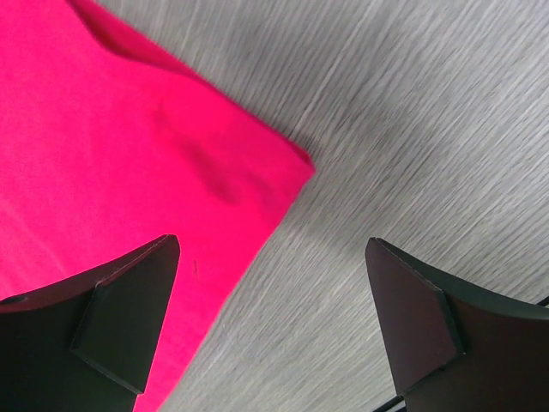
Can you confirm the jaws are lined up with the pink-red cloth at pixel 111,146 to within 2 inches? True or false?
False.

Tell me whether the jaws would still fall short of the pink-red cloth at pixel 111,146 once pushed 4 inches along their axis. True or false?
False.

